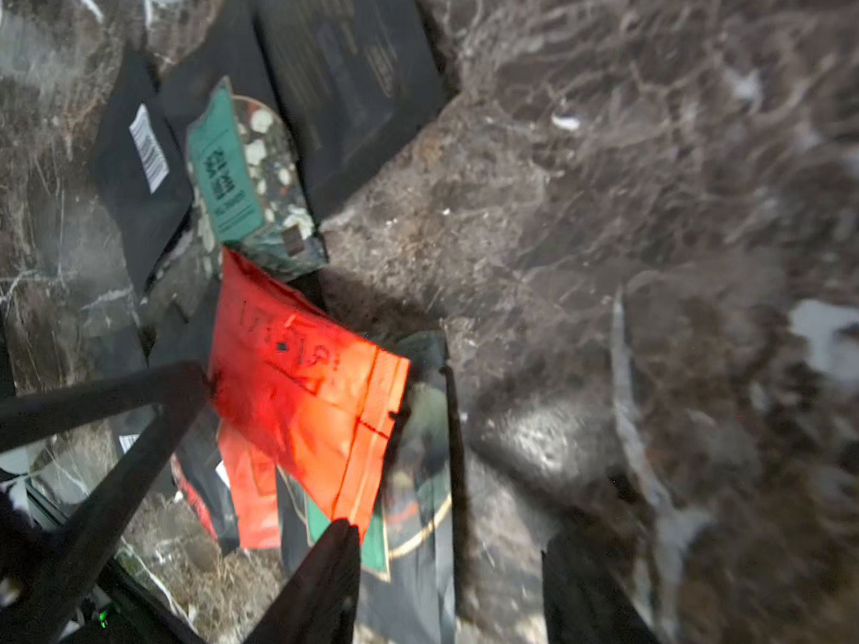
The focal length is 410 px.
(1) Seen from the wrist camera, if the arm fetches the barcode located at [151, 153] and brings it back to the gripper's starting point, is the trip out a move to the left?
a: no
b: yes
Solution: b
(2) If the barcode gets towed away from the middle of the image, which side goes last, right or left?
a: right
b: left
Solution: a
